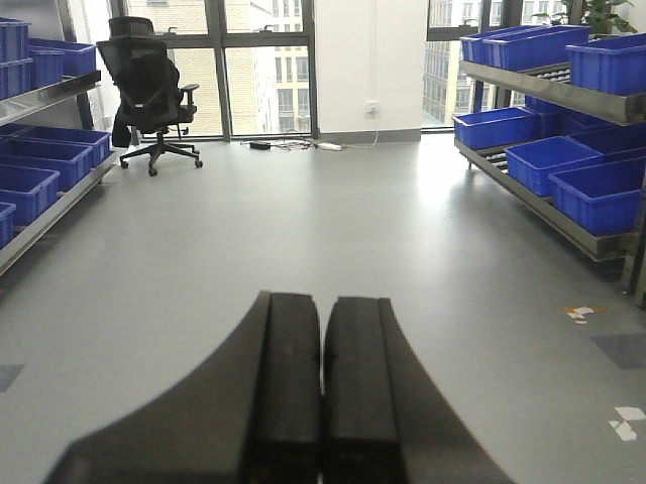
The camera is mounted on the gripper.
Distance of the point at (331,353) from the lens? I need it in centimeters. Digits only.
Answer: 9.4
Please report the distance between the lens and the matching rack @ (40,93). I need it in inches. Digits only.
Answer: 94.6
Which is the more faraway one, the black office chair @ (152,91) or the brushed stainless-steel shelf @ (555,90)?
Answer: black office chair
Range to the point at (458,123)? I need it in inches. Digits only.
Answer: 134.4
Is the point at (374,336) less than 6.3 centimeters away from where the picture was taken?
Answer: no
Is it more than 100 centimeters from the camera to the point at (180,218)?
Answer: yes
